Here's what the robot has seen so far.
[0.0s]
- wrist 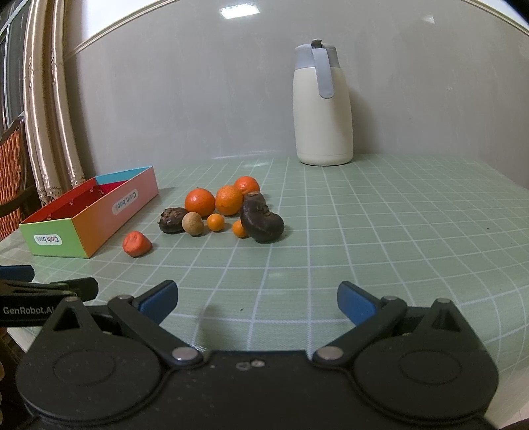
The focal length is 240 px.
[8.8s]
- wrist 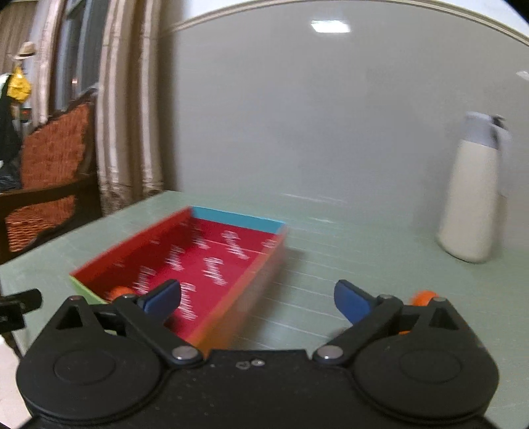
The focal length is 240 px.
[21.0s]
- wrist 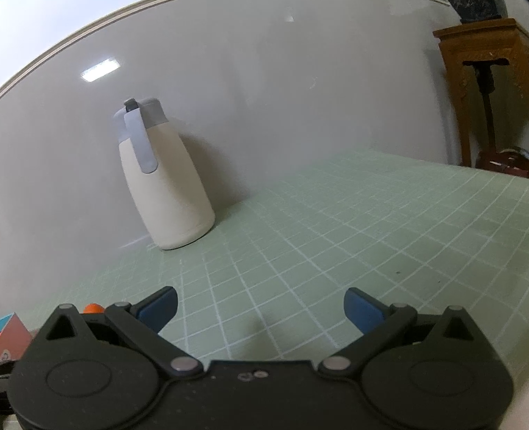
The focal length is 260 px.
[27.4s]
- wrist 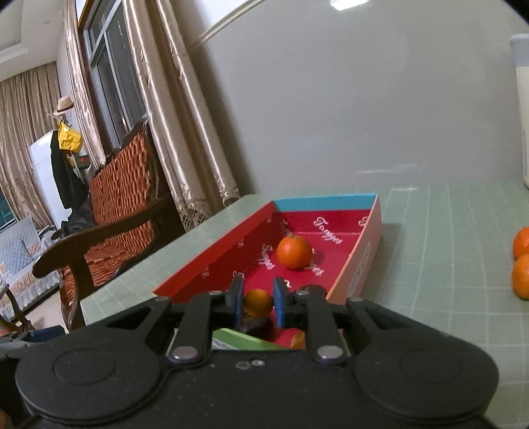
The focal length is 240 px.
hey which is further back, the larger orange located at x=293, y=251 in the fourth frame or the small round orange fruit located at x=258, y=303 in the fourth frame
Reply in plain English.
The larger orange sits farther back.

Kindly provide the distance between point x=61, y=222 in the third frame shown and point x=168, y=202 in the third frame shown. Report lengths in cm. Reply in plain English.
Just about 32 cm.

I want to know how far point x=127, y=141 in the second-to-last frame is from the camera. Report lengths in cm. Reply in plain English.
Approximately 37 cm.

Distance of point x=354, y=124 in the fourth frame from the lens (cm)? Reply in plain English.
Depth: 48 cm.

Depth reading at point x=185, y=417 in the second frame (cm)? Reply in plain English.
Close to 3 cm.

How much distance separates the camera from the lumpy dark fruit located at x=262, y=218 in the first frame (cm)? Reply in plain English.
Depth: 24 cm.

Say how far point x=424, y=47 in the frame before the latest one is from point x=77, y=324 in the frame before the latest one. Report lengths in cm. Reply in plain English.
Straight line: 101 cm.

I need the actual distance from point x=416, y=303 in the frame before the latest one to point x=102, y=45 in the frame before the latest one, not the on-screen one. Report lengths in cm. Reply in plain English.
Just about 69 cm.

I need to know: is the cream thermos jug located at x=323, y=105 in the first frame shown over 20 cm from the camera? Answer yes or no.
Yes.

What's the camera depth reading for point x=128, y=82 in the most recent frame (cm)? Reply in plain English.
The depth is 124 cm.

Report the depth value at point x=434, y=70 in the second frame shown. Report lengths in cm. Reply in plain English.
Roughly 33 cm from the viewpoint.

